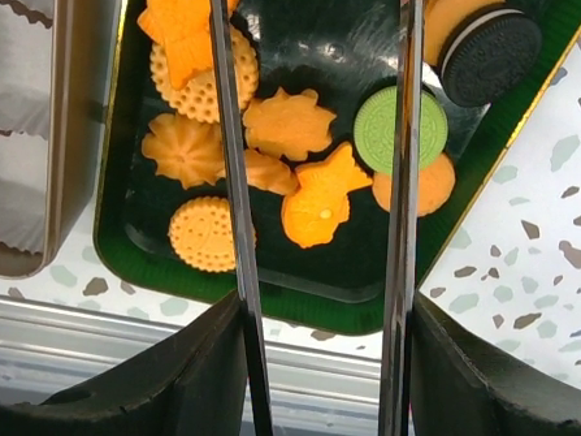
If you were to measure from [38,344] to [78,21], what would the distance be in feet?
0.81

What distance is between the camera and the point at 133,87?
243 millimetres

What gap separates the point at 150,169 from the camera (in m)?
0.28

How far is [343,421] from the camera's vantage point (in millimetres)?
400

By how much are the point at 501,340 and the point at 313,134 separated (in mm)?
214

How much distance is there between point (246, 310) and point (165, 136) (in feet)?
0.48

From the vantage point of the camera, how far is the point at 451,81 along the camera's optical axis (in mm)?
216

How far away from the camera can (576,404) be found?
0.210 ft

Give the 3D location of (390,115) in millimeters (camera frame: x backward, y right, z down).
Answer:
(-241, 47, -48)

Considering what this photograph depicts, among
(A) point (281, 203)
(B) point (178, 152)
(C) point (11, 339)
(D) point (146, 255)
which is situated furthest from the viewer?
(C) point (11, 339)

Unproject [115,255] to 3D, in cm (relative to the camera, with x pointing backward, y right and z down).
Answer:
(-29.3, -9.8, 2.1)

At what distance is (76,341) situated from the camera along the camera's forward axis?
14.09 inches

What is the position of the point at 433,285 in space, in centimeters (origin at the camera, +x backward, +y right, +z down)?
(-32.2, 9.2, 4.3)

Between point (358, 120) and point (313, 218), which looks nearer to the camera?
point (358, 120)

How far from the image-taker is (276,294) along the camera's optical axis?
319mm

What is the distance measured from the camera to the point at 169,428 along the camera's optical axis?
0.07 metres

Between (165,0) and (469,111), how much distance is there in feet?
0.48

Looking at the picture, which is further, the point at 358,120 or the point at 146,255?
the point at 146,255

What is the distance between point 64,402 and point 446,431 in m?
0.07

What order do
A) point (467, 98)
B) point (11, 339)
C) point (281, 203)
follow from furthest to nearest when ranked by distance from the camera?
point (11, 339) > point (281, 203) > point (467, 98)

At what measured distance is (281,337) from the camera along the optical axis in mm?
353

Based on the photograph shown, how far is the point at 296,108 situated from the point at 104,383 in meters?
0.17

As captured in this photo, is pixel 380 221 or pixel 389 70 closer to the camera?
pixel 389 70
